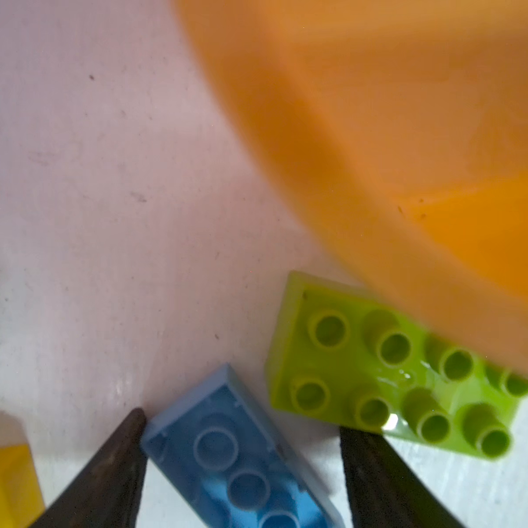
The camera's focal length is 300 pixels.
If the two objects switched spots, which would shift right in the camera's view, the blue lego at (215, 444) or the green lego at (359, 369)? Answer: The blue lego
To start with the leftmost of the two items in the image, which should the arm pick up, the blue lego at (215, 444) or the green lego at (359, 369)? Answer: The blue lego
